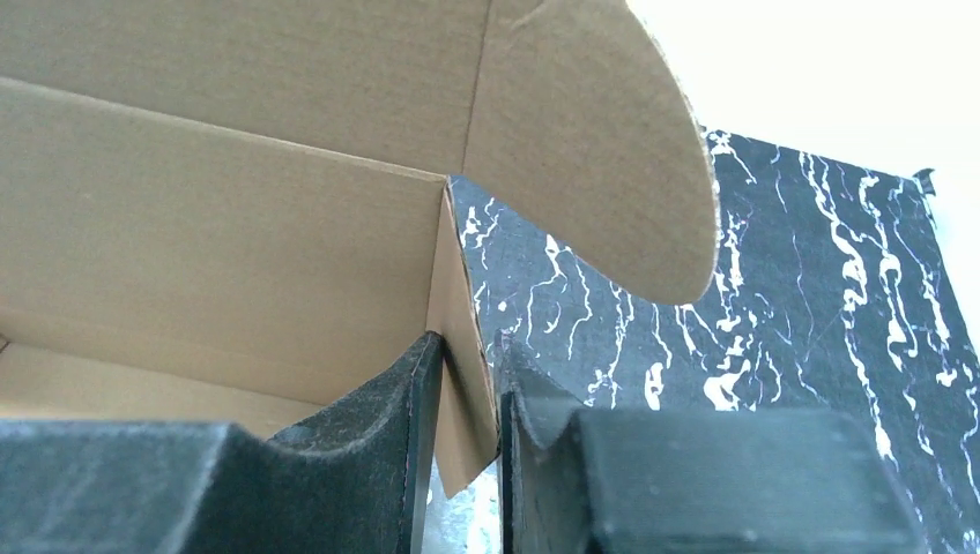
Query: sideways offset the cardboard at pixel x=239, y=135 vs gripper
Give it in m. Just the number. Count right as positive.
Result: -0.057
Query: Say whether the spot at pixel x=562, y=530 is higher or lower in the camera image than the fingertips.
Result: lower
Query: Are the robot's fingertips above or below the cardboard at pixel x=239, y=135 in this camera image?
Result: below
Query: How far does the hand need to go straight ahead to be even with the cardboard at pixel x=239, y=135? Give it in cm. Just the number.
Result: 3.1
